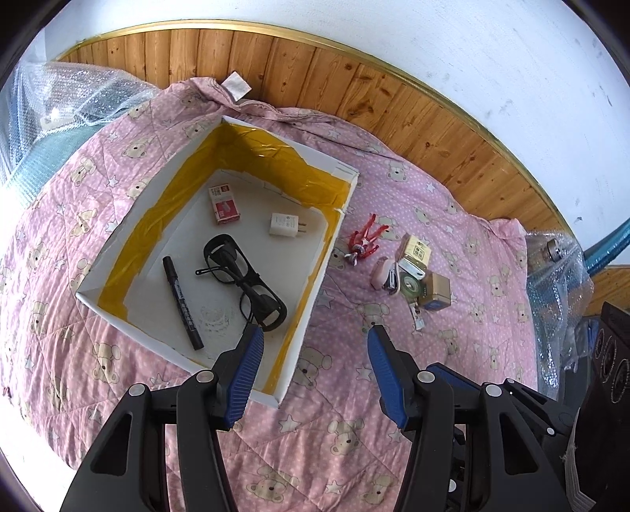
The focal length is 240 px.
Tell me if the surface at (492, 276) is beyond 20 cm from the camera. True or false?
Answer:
true
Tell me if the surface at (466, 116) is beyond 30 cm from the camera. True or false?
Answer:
true
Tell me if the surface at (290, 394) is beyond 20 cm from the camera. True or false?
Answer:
true
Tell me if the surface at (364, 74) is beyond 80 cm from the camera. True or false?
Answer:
false
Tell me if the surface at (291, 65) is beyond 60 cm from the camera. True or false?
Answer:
false
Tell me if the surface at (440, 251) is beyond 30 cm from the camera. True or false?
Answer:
true
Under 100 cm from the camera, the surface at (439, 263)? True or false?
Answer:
true
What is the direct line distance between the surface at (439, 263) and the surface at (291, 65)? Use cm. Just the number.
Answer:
51.8
